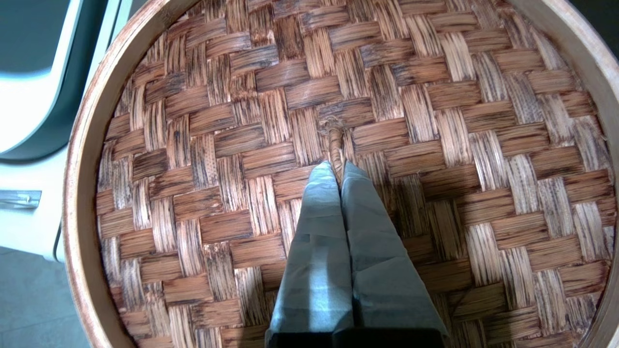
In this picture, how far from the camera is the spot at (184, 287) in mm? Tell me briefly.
The spot at (184, 287) sits 174mm from the camera.

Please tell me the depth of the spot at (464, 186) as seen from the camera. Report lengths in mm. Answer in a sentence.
The distance between the lens and the spot at (464, 186) is 153mm.

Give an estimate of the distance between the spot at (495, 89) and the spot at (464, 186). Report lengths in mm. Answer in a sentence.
The real-world distance between the spot at (495, 89) and the spot at (464, 186) is approximately 53mm.

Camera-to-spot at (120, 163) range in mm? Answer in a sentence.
Along the camera's viewing axis, the spot at (120, 163) is 184mm out.

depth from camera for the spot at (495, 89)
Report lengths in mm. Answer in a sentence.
In this image, the depth of the spot at (495, 89) is roughly 160mm.

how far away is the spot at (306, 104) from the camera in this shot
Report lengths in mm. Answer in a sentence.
In camera coordinates, the spot at (306, 104) has a depth of 176mm.

